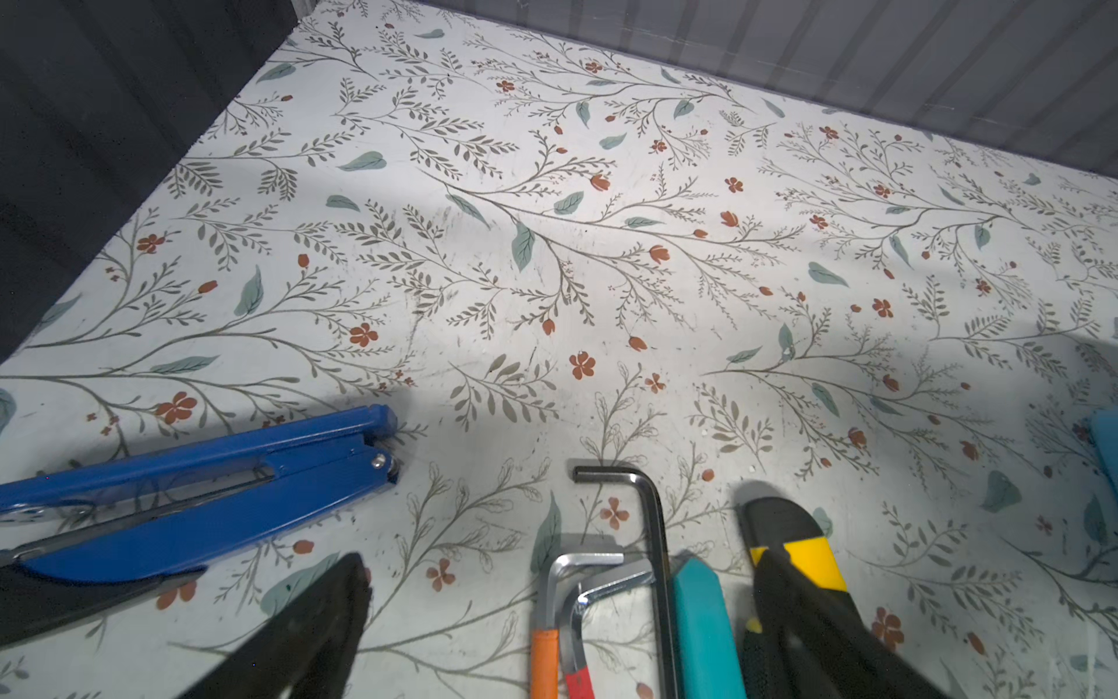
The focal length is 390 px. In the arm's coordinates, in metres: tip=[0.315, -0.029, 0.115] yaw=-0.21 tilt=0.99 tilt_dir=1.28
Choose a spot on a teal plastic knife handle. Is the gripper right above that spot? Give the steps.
Teal plastic knife handle: at (712, 671)
Going straight down, the gripper lands at: (529, 584)
Error right in the image ≈ 0.079 m
Error up in the image ≈ -0.031 m
Image right, in the arm's axes = (cos(yaw), sin(yaw)) = (cos(-0.21), sin(-0.21)) = (0.978, -0.208)
Image up, in the arm's axes = (-sin(yaw), cos(yaw)) = (0.208, 0.978)
Move = error right × image right + error up × image up = 0.079 × (0.978, -0.208) + (-0.031) × (0.208, 0.978) = (0.071, -0.047) m
New position = tip + move = (0.315, -0.029) + (0.071, -0.047) = (0.386, -0.076) m
Length of the move = √(0.071² + (-0.047)²) = 0.085 m
Lined up (within 0.02 m)? 0.085 ≥ 0.02, so no
